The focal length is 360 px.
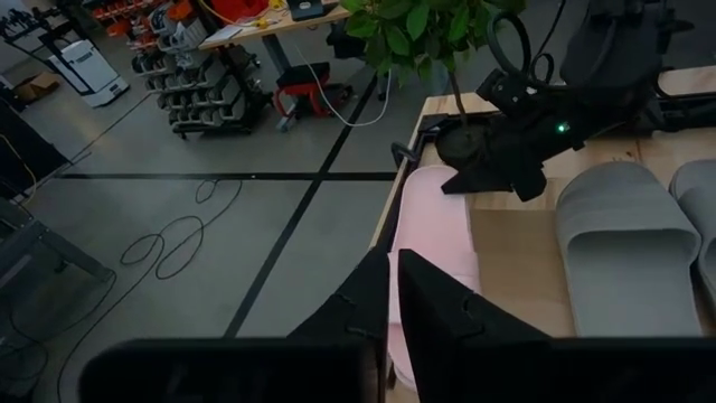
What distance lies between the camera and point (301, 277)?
6.206ft

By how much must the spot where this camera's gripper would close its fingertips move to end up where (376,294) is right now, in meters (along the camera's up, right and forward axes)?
(0.001, -0.007, -0.036)

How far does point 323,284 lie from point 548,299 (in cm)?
153.6

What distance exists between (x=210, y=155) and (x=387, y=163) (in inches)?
68.08

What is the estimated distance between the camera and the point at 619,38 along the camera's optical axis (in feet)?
0.941

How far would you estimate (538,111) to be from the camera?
37.3cm

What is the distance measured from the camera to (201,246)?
2317mm

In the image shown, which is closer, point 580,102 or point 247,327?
point 580,102

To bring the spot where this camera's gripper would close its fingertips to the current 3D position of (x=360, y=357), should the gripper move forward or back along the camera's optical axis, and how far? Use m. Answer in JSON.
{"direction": "back", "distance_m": 0.072}

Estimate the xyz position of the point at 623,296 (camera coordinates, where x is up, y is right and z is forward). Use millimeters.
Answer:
(-78, 225, 307)

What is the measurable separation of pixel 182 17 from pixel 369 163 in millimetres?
1743

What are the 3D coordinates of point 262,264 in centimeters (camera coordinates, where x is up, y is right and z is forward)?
(-33.7, -55.2, 203.6)

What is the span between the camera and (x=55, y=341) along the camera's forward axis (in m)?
2.117

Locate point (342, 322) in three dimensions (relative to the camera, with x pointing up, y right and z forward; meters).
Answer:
(-0.020, -0.003, 0.063)

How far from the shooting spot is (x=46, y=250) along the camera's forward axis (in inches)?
91.59

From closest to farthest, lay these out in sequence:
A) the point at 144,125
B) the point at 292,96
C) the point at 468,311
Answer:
the point at 468,311 < the point at 292,96 < the point at 144,125

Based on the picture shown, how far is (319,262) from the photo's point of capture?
6.309 feet

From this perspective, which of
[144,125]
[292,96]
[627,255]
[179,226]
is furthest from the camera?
[144,125]

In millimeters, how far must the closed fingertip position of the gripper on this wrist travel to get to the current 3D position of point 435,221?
307

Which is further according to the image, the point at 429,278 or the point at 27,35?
the point at 27,35

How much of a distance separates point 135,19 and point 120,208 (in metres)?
1.513

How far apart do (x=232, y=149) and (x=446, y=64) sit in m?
2.927

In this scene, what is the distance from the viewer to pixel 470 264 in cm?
35.6

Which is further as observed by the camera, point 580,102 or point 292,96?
point 292,96

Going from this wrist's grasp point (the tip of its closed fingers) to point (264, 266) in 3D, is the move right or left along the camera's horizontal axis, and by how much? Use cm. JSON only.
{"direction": "left", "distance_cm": 54.6}

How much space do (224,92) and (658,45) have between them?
3.179 metres

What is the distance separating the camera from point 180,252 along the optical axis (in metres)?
2.349
